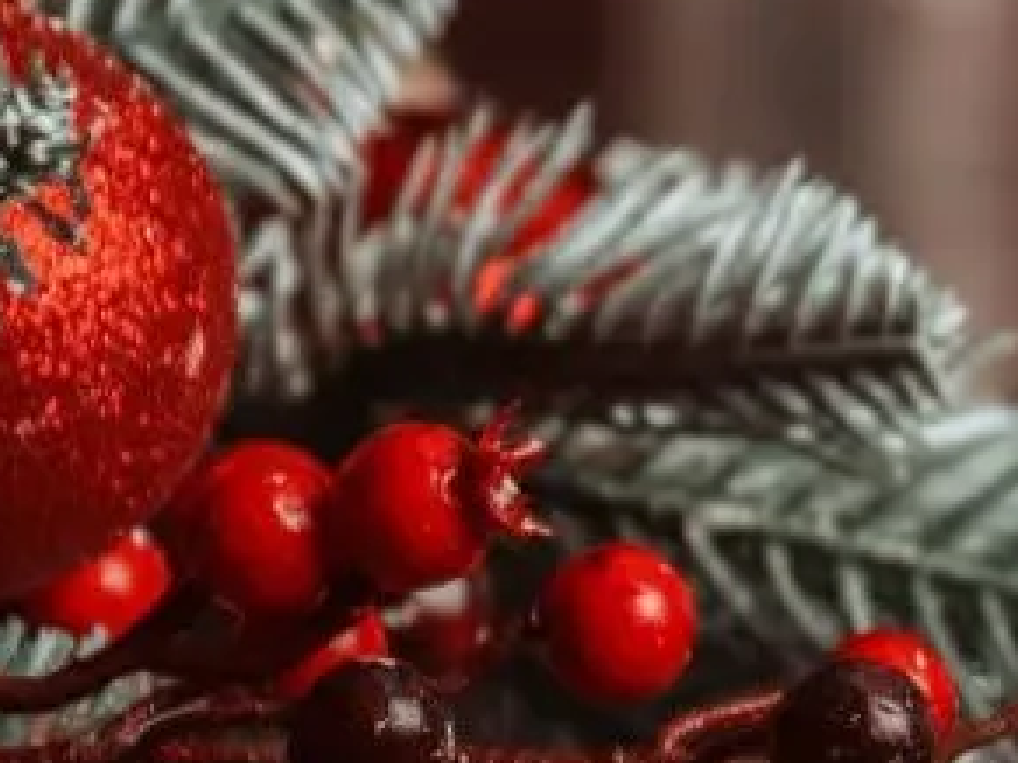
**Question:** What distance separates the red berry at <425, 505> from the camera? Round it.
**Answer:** 21 in

